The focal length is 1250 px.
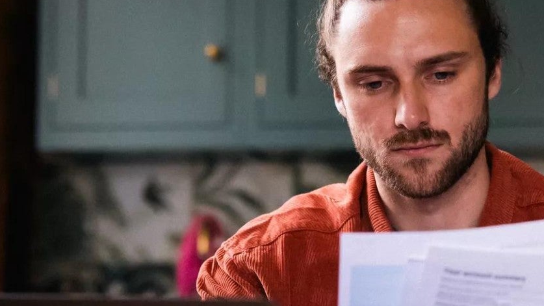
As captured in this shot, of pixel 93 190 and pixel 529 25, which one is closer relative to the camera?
pixel 529 25

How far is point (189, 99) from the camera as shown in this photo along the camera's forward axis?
3390 millimetres

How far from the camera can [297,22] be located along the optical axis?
3.32 metres

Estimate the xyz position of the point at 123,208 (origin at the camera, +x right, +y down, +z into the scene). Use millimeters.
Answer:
(-437, 164, 3751)

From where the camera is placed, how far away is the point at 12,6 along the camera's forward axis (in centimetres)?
357

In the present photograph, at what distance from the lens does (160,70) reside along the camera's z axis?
134 inches

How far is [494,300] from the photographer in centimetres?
96

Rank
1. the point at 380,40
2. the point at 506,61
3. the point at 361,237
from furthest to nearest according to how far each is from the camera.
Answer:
the point at 506,61
the point at 380,40
the point at 361,237

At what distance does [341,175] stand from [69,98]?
0.78 m

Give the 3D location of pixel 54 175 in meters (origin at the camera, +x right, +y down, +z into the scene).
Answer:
(-0.64, 0.07, 3.77)

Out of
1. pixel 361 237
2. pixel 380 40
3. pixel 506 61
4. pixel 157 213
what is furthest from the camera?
pixel 157 213

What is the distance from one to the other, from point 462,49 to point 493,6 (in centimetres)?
21

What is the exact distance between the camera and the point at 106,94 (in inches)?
136

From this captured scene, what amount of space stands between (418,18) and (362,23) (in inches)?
2.7

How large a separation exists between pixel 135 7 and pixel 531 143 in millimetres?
1131

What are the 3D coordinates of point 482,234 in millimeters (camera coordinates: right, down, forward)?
(180, 70, 1059)

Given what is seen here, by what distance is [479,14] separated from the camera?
5.19 ft

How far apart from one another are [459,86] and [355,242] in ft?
1.49

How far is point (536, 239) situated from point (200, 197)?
8.86ft

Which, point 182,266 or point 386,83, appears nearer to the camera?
point 386,83

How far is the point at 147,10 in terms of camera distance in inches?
135

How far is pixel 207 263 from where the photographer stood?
5.29 ft

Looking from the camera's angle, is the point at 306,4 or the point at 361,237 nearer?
the point at 361,237
